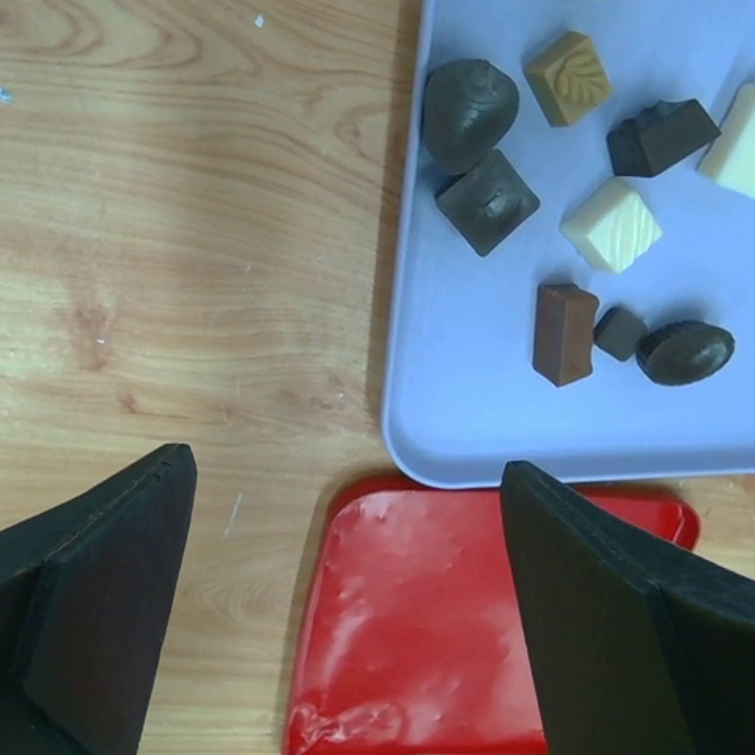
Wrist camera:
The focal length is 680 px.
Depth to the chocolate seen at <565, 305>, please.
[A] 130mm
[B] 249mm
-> B
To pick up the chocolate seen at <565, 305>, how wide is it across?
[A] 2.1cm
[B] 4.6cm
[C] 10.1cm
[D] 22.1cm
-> A
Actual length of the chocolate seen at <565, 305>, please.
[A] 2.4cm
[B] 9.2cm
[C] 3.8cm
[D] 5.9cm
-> C
